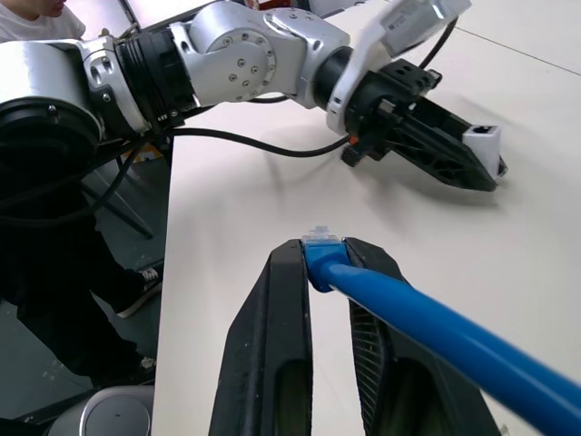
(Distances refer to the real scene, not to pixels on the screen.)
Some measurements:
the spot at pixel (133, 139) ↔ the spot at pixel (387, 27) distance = 7.4 in
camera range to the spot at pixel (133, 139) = 10.4 in
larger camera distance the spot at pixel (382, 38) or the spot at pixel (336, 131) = the spot at pixel (336, 131)
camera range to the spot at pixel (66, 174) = 9.4 in
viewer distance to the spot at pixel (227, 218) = 11.8 in
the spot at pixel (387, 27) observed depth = 8.3 in
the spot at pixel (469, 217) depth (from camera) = 9.1 in
